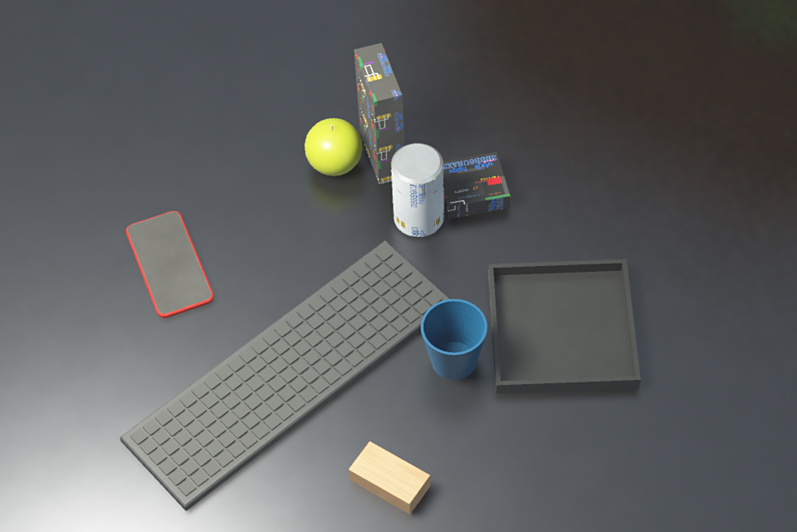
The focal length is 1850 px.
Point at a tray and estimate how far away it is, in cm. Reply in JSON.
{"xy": [563, 327], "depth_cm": 234.2}
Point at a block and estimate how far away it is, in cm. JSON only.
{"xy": [389, 477], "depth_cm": 220.0}
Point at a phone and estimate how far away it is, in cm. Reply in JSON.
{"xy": [169, 264], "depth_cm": 240.9}
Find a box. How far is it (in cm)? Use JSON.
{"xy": [474, 185], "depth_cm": 244.3}
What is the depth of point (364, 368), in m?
2.305
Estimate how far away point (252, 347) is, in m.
2.322
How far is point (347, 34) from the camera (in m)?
2.640
